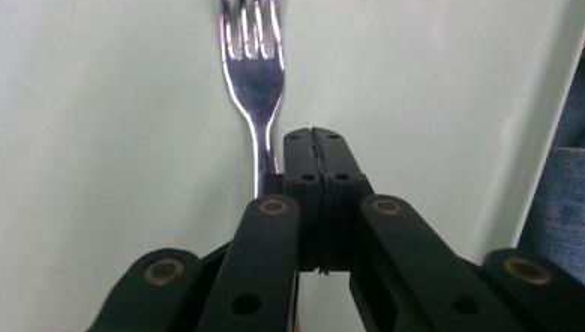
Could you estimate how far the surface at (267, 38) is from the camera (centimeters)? About 13.4cm.
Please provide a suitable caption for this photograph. A black robotic gripper is positioned over a metal fork on a pale surface.
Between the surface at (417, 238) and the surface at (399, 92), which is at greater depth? The surface at (399, 92).
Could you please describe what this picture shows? The picture shows a shiny metal fork lying on a pale, raised-edge surface, with the closed black jaws of a gripper in the foreground and a bit of blue denim-like fabric at the right edge.
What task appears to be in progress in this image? The gripper appears to be picking up or placing a piece of cutlery.
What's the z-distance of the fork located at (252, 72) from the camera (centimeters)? About 13.2cm.
